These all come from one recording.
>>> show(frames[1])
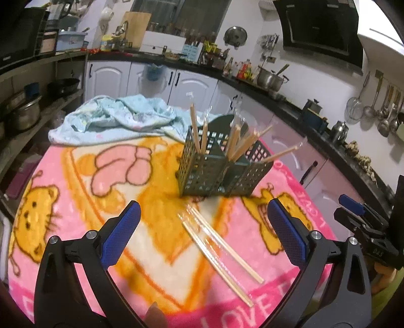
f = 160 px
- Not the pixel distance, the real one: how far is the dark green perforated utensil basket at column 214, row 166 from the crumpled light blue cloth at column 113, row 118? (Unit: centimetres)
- That's roughly 33.0 centimetres.
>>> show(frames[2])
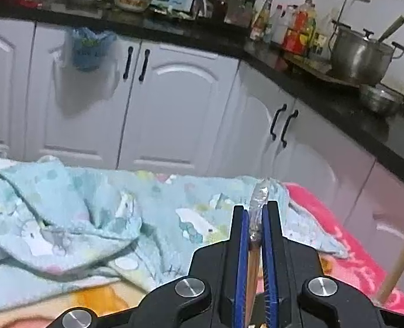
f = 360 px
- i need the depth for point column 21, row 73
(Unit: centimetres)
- Point column 21, row 73 sits about 120.5 centimetres away.
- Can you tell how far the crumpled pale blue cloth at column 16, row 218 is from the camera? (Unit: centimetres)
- I'd say 44.0 centimetres.
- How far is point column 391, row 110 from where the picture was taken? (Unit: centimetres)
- Roughly 91.2 centimetres.
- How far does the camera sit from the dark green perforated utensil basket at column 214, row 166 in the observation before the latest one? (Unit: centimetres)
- Looks like 27.2 centimetres.
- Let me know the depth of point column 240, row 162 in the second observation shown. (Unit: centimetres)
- Somewhere near 136.9 centimetres.
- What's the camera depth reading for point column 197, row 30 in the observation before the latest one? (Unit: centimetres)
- Approximately 142.1 centimetres.
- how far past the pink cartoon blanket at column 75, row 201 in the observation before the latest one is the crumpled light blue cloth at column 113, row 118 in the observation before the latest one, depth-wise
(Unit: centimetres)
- Just about 18.6 centimetres.
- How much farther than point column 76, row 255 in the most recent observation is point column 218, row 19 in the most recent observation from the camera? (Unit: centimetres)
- Approximately 130.0 centimetres.
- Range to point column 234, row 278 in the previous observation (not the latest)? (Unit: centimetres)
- About 19.2 centimetres from the camera.
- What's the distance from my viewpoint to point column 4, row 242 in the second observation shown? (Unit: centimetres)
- 39.5 centimetres.
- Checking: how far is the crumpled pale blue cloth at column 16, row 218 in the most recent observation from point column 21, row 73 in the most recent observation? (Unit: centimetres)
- Looks like 96.4 centimetres.
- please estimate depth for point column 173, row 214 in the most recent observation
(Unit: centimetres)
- 55.1 centimetres or so.
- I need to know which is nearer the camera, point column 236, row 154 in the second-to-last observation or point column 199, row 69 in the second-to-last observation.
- Pretty sure it's point column 236, row 154 in the second-to-last observation.
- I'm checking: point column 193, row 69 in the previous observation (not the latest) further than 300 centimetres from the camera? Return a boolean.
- False
